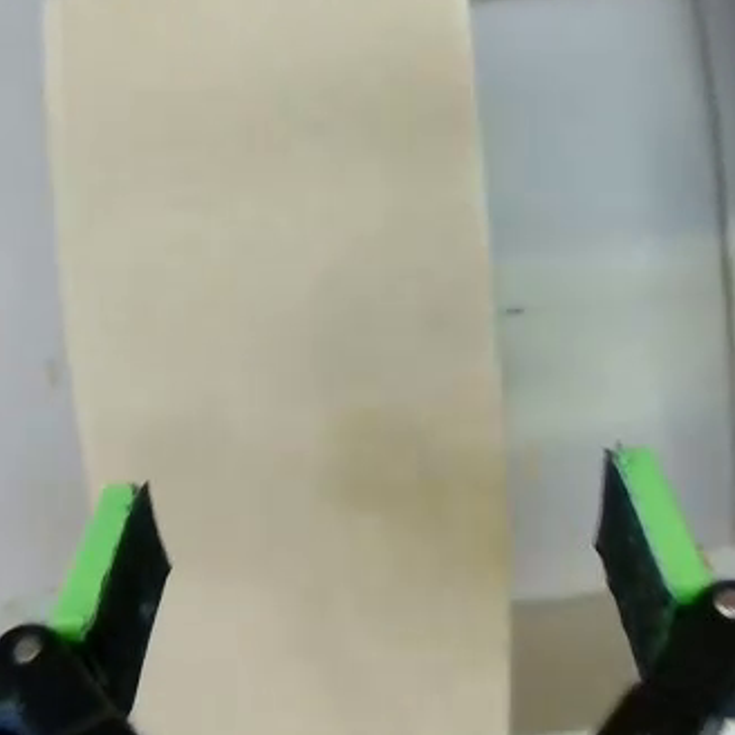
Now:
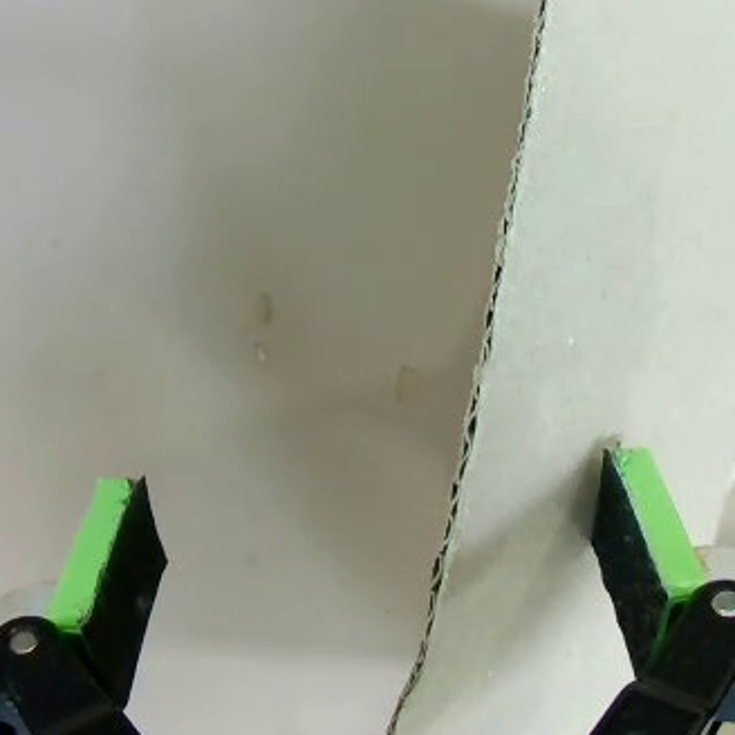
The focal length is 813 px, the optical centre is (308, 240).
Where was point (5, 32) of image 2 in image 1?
out of view
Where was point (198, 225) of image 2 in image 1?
out of view
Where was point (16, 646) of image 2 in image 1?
on the gripper
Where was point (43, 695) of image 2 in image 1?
on the gripper
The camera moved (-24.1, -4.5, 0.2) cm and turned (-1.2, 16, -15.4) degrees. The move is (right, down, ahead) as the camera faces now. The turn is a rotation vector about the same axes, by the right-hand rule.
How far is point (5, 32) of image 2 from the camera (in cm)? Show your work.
In image 1: out of view, so can't triangulate
Estimated depth ≈ 25.4 cm
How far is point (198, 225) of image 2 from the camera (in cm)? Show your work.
In image 1: out of view, so can't triangulate
Estimated depth ≈ 26.9 cm
